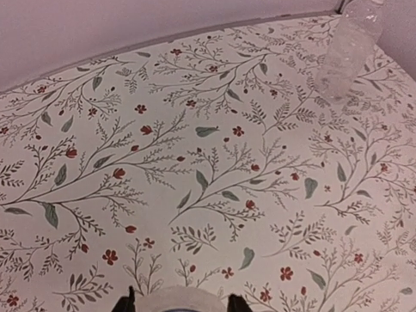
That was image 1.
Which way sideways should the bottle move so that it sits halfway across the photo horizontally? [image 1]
left

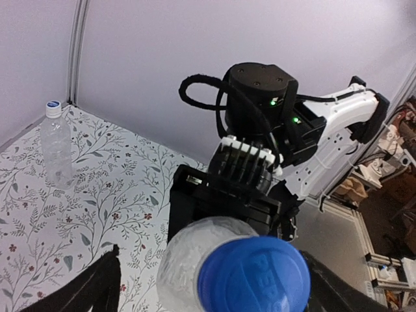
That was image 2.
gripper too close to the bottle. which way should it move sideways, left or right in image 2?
right

